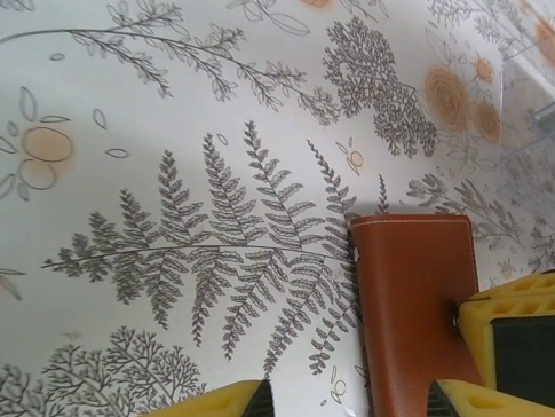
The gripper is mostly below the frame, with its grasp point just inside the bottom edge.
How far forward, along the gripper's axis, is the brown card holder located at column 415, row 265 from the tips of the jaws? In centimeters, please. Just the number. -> 10.9
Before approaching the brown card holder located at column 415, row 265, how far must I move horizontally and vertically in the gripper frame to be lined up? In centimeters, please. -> right: 3.1; down: 2.9
